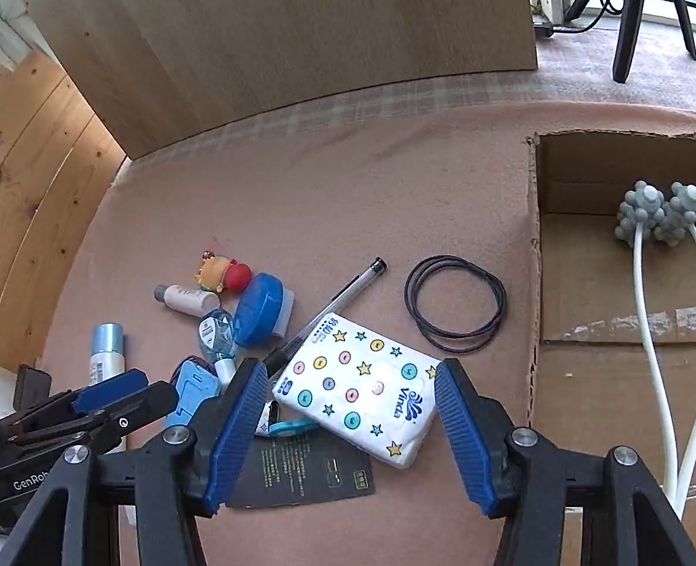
1. Which one's further back, pixel (657, 255) or pixel (539, 90)?
A) pixel (539, 90)
B) pixel (657, 255)
A
2. Along the viewing direction, how far away is pixel (185, 212)?
A) 15.4 cm
B) 33.6 cm
B
3. how much further back is pixel (233, 59) compared to pixel (376, 198)
A) 5.8 cm
B) 2.2 cm
C) 3.5 cm
D) 9.4 cm
A
4. Camera-to-pixel (393, 489) range?
A) 16.8 cm
B) 11.7 cm
C) 24.1 cm
A
5. What's the as-the-crow-flies distance from pixel (233, 59) to pixel (393, 489)?
A) 9.7 cm
B) 19.5 cm
C) 39.2 cm
C
6. distance from camera to pixel (418, 68)?
A) 28.2 cm
B) 42.2 cm
A
